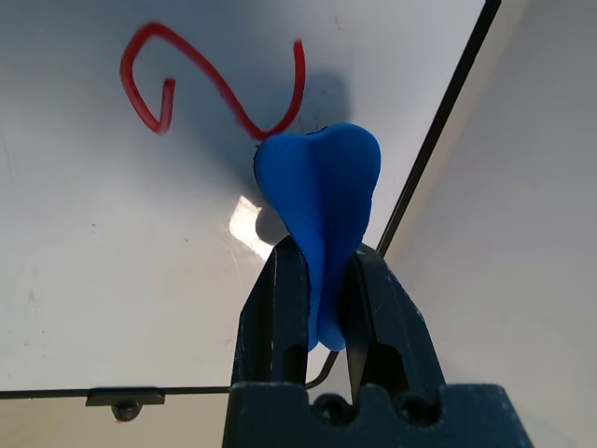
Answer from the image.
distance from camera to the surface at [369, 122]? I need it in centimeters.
13.4 centimeters
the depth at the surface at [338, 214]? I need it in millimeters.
105 millimeters
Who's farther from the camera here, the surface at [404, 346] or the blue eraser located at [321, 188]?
the blue eraser located at [321, 188]
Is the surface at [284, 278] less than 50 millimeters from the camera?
no
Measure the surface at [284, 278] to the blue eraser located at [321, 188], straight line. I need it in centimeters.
2.8 centimeters
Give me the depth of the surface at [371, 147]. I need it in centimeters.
10.2 centimeters
